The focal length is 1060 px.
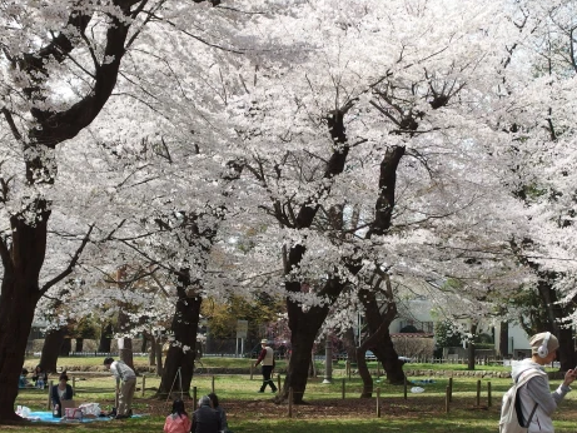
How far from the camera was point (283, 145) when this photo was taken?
2282cm

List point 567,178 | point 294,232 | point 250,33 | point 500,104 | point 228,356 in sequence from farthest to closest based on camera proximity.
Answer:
point 228,356, point 567,178, point 500,104, point 294,232, point 250,33

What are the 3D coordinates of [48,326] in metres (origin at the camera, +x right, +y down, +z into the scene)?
(-7.61, 3.47, 33.83)

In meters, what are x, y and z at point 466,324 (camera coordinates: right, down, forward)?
(9.54, 5.81, 56.66)

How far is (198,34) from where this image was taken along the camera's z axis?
1737 cm

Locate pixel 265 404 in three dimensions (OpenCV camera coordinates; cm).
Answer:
(-53, 442, 2485)

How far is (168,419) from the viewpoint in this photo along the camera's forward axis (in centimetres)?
1600

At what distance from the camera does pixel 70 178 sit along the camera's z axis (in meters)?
18.7

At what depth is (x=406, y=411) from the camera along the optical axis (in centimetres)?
2316

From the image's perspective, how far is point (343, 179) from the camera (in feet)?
75.6

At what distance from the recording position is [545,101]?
1265 inches

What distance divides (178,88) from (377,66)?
5.44m

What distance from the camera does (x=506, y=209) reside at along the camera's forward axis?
88.2 ft

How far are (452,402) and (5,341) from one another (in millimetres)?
11907

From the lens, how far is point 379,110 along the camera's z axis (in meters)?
24.4

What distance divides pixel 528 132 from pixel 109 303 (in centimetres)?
1595

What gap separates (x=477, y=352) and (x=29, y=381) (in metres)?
36.0

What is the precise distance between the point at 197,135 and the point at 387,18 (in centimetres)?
677

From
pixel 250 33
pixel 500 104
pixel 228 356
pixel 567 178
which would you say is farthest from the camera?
pixel 228 356

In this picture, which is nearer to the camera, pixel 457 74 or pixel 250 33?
pixel 250 33

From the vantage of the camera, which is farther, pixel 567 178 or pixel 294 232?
pixel 567 178

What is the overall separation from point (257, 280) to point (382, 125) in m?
4.97

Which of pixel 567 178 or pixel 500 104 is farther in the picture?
pixel 567 178
